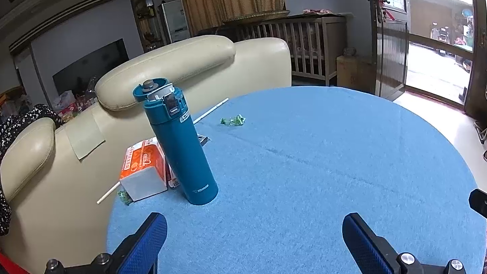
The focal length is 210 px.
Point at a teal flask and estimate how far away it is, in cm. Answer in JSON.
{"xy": [182, 149], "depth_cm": 30.5}
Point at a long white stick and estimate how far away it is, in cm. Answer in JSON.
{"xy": [210, 111], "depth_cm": 69.5}
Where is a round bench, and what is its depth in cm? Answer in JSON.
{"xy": [321, 179], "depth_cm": 37.4}
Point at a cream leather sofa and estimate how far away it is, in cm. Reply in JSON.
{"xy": [172, 65], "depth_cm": 57.6}
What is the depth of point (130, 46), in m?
3.366
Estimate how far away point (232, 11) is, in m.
2.929
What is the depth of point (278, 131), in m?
0.527
